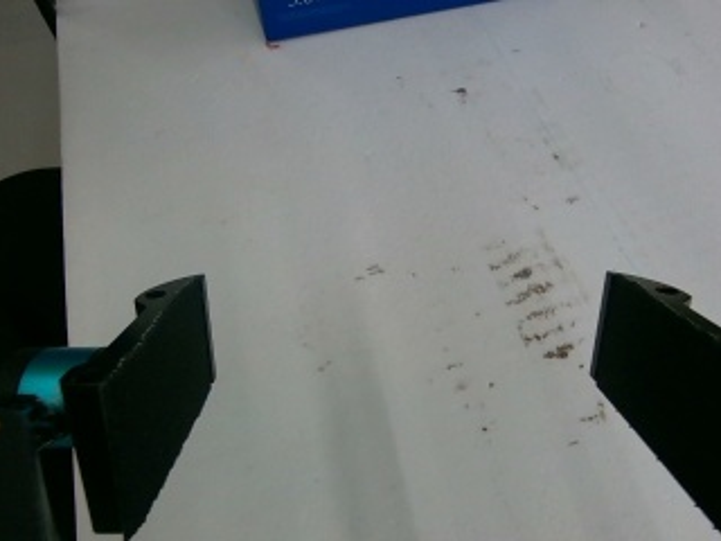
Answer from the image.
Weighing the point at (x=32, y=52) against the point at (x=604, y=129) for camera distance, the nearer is the point at (x=604, y=129).
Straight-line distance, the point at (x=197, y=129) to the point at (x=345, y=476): 22 centimeters.
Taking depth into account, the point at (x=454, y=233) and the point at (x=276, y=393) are 13 centimeters apart.
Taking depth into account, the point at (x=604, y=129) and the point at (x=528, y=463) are 21 centimeters apart.
